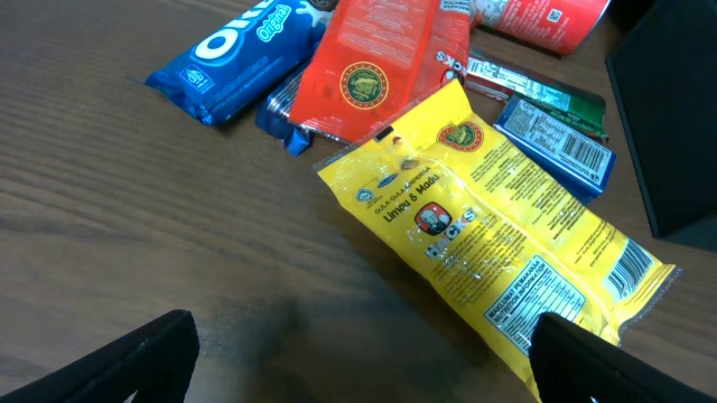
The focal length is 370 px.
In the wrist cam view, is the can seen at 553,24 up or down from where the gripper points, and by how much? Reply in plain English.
Approximately 7.3 cm up.
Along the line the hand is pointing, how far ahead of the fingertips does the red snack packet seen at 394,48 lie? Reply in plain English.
Close to 17.0 cm.
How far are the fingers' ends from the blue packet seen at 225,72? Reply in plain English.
Looks like 17.3 cm.
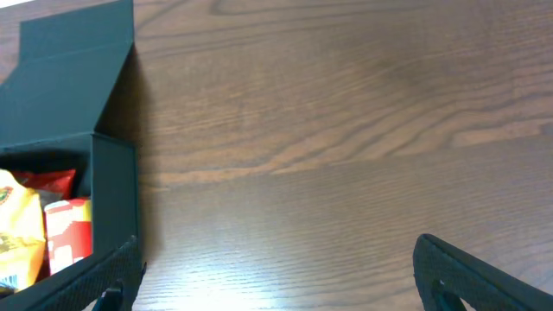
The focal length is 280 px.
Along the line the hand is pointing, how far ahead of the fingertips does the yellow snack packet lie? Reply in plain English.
Close to 19.0 cm.
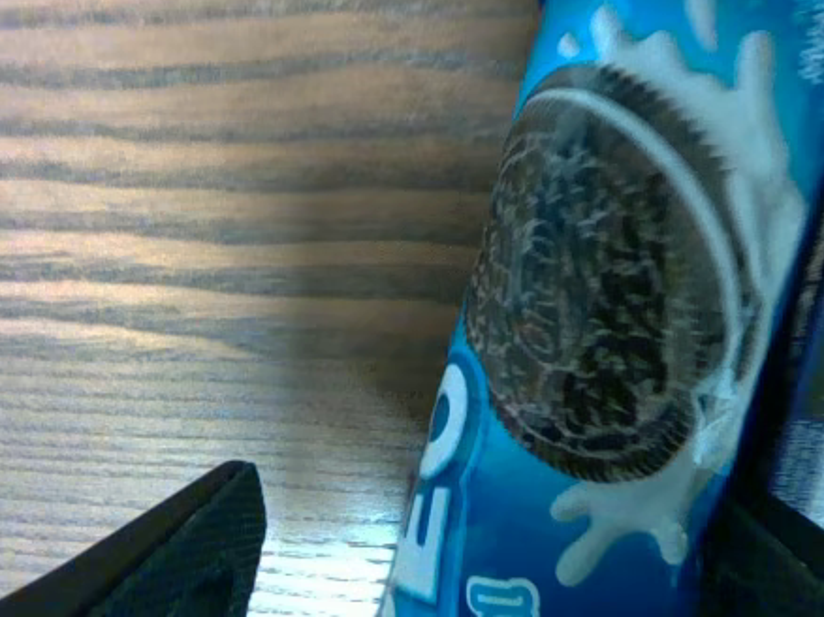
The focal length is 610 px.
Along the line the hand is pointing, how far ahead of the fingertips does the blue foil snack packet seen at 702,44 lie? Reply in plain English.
Close to 0.9 cm.
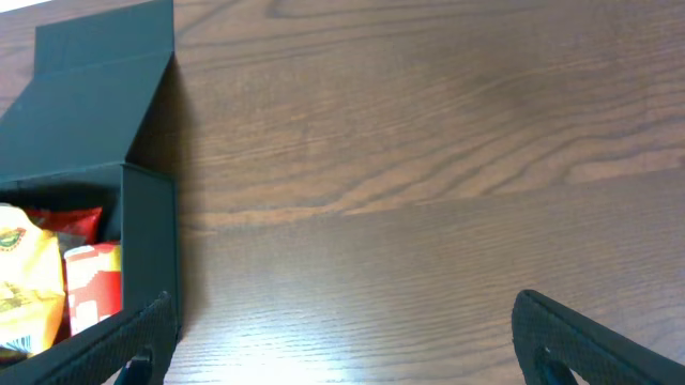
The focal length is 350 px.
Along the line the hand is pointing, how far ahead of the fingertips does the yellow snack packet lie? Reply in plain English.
Close to 19.1 cm.
